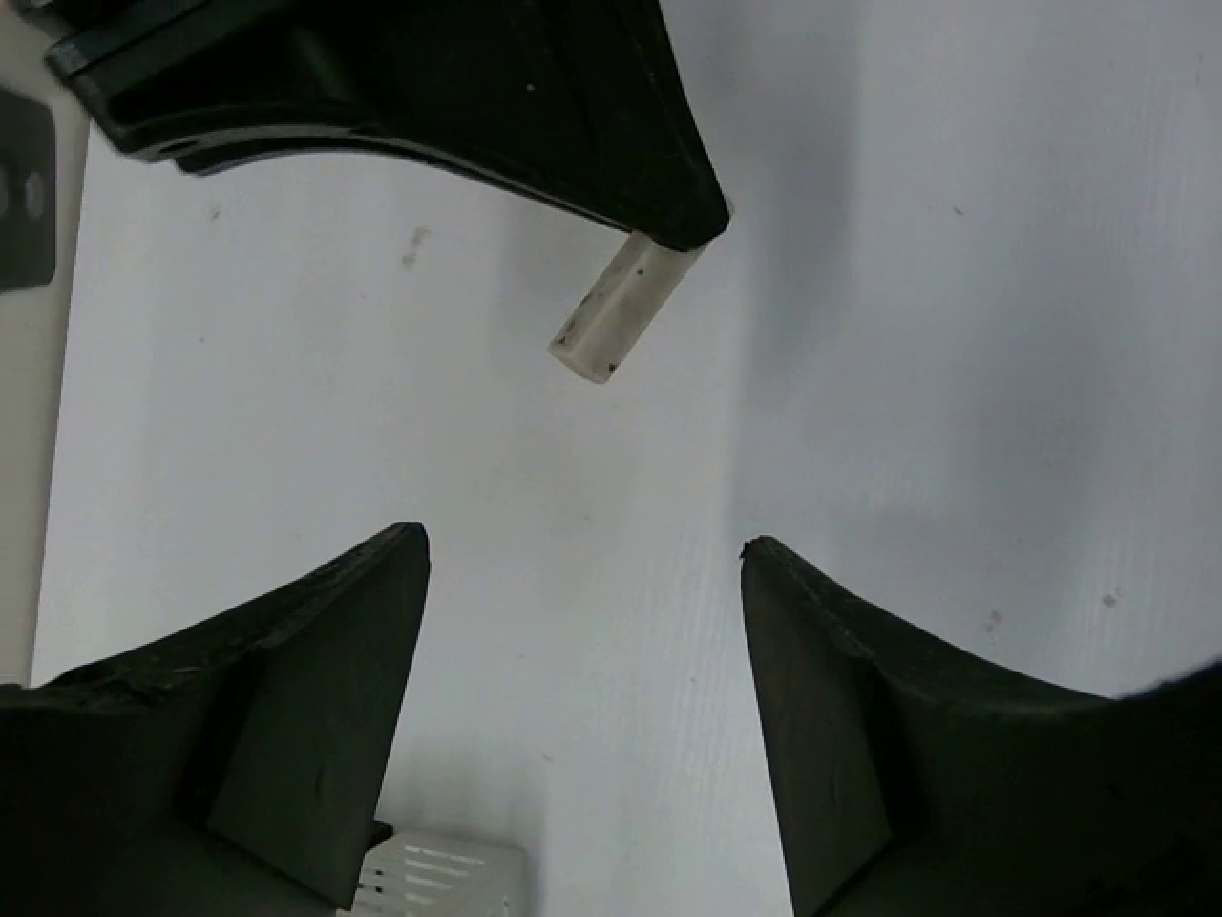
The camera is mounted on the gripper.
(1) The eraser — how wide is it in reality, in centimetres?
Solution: 1.6 cm
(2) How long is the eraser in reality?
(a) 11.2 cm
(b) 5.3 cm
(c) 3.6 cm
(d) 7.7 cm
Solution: c
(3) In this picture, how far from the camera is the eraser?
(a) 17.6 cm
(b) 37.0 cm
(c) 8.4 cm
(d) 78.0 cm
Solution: a
